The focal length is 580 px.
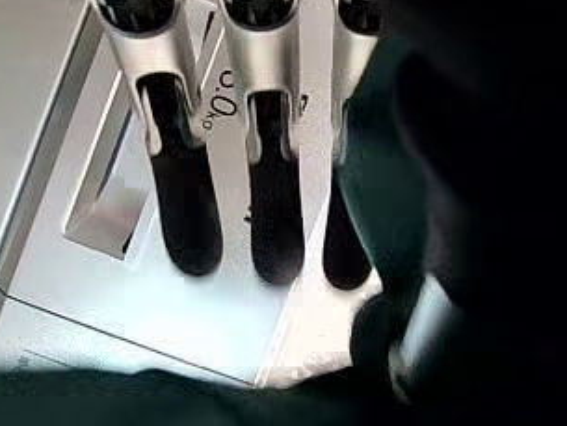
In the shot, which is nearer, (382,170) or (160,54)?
(382,170)

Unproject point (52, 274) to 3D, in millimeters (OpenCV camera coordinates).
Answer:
(-109, 30, 289)

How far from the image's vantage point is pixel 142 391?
0.07m

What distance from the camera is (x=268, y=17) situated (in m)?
0.13

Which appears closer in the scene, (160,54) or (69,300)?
(160,54)

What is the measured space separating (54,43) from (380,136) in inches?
9.32

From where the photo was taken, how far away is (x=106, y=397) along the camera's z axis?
6.7 cm

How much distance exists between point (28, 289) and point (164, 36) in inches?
7.49

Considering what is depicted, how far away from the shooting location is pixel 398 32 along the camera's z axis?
2.80 inches

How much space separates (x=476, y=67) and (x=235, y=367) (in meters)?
0.24

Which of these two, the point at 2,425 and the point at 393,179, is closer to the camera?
the point at 2,425

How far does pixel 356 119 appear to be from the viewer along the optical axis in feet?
0.34

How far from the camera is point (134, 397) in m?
0.07

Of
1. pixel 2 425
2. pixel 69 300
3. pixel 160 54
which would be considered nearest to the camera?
pixel 2 425

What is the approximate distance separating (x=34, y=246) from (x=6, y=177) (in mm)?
35

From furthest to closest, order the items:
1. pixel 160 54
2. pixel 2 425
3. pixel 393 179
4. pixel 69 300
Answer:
pixel 69 300
pixel 160 54
pixel 393 179
pixel 2 425

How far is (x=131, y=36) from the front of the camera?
136mm

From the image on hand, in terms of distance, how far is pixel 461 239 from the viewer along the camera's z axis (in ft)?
0.24

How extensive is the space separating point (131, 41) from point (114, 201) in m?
0.16

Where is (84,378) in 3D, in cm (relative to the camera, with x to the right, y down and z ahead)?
(-3.2, 2.7, 9.5)

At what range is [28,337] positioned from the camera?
0.948 ft

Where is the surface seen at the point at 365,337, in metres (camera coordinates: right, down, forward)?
(0.015, 0.023, 0.103)

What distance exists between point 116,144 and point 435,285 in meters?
0.23
